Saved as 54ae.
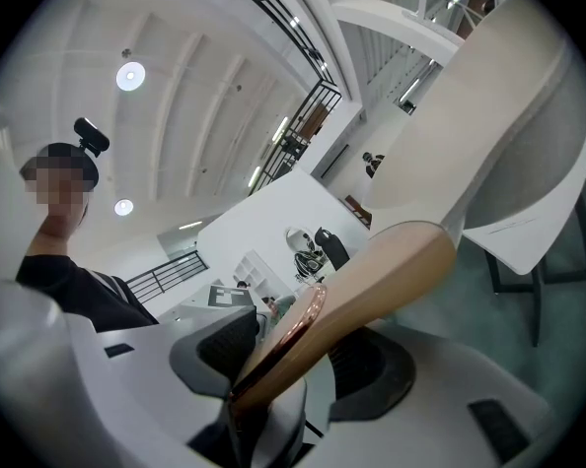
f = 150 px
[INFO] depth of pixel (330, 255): 5 ft
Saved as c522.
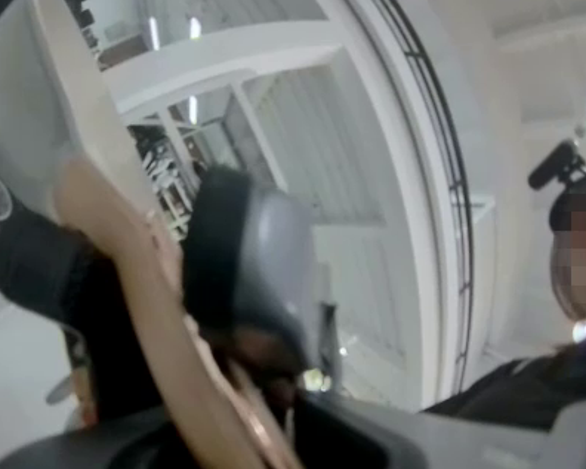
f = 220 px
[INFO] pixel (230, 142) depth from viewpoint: 6 ft
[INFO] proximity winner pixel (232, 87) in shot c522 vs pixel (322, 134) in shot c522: Pixel (232, 87) in shot c522
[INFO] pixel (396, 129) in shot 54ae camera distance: 11 ft
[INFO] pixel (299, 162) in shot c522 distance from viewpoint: 10 ft
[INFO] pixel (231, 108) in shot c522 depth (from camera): 5 ft
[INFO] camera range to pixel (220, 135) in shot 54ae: 16 ft
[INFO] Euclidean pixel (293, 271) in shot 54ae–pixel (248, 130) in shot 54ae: 20 ft
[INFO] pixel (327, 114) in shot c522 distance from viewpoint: 7 ft
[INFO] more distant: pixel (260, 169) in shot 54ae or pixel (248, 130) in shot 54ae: Pixel (260, 169) in shot 54ae
